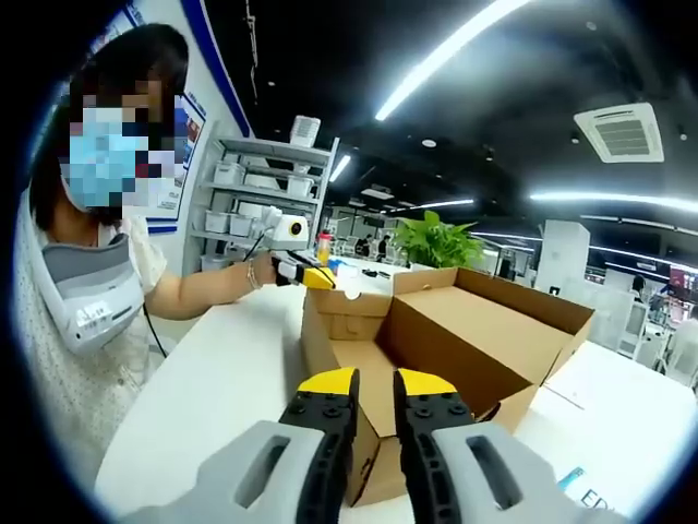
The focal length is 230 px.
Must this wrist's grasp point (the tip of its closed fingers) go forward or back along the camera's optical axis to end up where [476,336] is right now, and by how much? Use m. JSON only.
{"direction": "forward", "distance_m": 0.116}

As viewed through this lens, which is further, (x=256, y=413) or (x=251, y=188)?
(x=251, y=188)

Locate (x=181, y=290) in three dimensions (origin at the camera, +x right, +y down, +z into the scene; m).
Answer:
(-0.388, 0.051, 0.361)

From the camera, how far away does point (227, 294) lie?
0.400 meters

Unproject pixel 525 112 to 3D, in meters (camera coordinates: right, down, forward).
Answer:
(1.734, -1.685, 1.643)

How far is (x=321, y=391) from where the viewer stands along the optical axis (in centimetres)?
8.1

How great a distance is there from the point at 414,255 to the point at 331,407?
0.805 m

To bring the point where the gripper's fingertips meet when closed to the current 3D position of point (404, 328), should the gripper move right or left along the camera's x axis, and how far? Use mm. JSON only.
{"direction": "right", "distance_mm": 46}

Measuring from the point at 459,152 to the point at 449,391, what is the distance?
379.5 cm

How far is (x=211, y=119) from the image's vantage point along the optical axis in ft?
5.335

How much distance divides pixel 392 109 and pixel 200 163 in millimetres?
2322

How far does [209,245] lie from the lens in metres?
2.543

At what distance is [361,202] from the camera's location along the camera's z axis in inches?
218.53

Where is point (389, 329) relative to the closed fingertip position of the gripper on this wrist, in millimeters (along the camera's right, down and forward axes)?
(27, 52, 256)

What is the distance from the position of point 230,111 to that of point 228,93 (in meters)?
0.311

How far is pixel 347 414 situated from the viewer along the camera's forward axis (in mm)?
67

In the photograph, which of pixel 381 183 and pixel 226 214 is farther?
pixel 381 183

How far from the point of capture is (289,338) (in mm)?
352

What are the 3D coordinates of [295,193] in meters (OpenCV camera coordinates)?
(-0.859, -0.861, 2.543)

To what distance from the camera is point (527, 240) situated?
4.499 meters

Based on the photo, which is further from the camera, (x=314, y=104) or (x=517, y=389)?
(x=314, y=104)

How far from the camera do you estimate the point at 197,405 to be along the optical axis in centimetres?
14.6

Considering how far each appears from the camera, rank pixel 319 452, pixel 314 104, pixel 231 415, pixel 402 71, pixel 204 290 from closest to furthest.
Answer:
pixel 319 452, pixel 231 415, pixel 204 290, pixel 402 71, pixel 314 104

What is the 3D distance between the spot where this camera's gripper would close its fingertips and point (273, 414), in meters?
0.148

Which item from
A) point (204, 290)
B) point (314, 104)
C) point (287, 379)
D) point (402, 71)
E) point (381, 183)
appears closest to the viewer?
point (287, 379)

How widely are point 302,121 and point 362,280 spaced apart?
2330 millimetres

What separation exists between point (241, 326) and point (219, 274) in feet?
0.443
